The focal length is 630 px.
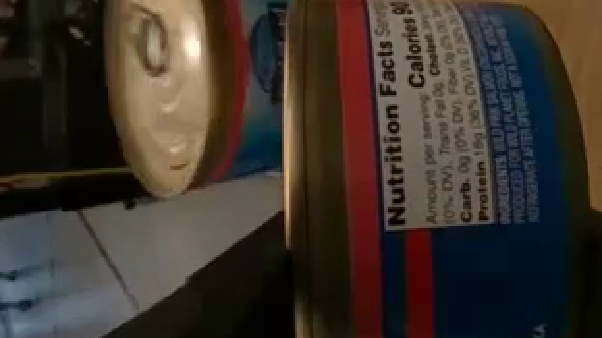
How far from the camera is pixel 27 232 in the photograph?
4.600 metres

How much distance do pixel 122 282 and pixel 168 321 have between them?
3827mm

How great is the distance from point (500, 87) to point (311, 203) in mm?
33

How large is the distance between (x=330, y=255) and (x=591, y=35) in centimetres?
12.1

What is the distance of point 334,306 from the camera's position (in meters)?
0.086

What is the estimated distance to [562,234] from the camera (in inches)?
3.41

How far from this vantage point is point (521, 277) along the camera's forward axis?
8.6 cm

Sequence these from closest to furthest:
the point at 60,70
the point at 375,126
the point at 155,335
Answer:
the point at 155,335 < the point at 375,126 < the point at 60,70

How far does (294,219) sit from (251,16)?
11.1 cm

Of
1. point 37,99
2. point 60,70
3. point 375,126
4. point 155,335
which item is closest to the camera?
point 155,335

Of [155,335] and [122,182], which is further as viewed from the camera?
[122,182]

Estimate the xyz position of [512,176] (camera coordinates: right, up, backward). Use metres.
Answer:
(0.030, -0.001, -0.086)

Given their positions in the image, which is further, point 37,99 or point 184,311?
point 37,99

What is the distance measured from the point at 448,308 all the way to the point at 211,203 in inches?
98.94

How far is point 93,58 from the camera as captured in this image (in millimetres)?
2278

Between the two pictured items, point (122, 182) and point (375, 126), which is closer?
point (375, 126)

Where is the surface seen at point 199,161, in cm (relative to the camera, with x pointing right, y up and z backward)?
(-2.9, 0.3, -19.3)

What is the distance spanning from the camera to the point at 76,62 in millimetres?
2253

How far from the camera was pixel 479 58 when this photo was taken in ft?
0.299

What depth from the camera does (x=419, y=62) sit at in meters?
0.090

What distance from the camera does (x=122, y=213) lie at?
3.570m

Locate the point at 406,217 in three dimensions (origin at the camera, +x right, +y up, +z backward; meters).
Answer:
(0.014, -0.007, -0.085)

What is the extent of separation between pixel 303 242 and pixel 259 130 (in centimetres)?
11.0
